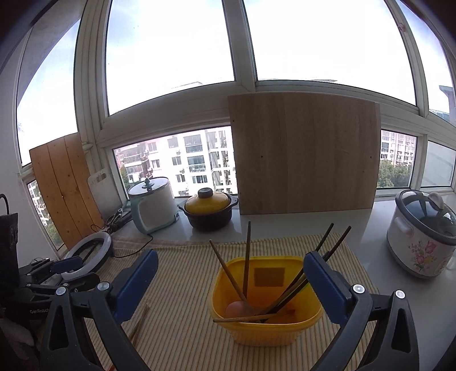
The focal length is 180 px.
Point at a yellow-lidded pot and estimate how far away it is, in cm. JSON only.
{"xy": [206, 202], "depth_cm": 54.3}
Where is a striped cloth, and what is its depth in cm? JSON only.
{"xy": [179, 336], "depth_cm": 24.8}
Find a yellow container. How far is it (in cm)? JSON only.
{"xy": [270, 273], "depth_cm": 25.9}
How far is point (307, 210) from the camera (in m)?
0.593
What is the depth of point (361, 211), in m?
0.535
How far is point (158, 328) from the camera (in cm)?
26.2
